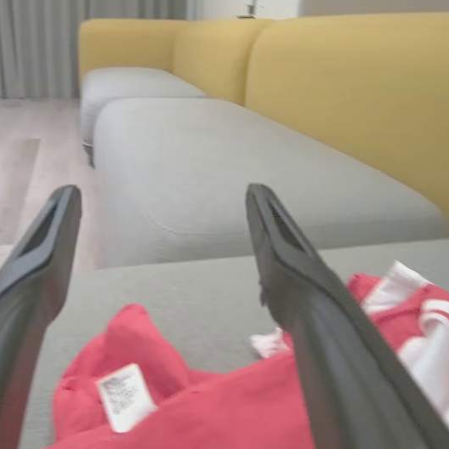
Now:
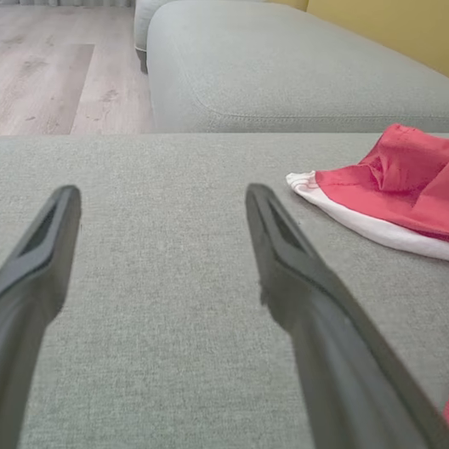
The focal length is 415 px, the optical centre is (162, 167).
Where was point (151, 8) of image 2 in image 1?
[97, 105]
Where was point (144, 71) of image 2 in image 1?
[91, 167]
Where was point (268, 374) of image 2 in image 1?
out of view
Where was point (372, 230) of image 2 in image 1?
hidden
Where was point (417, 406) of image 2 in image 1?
on the gripper
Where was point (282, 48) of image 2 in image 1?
[228, 153]
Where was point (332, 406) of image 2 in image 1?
on the gripper
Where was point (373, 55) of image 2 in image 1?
[314, 155]
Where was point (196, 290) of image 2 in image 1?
out of view
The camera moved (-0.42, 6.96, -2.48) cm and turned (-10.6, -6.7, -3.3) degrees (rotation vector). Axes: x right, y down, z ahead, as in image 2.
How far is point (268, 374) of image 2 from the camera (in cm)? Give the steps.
Match in image 1: out of view, so can't triangulate
Estimated depth ~ 21.2 cm
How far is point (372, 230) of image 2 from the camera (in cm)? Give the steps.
Match in image 1: hidden, so can't triangulate
Estimated depth ~ 29.6 cm
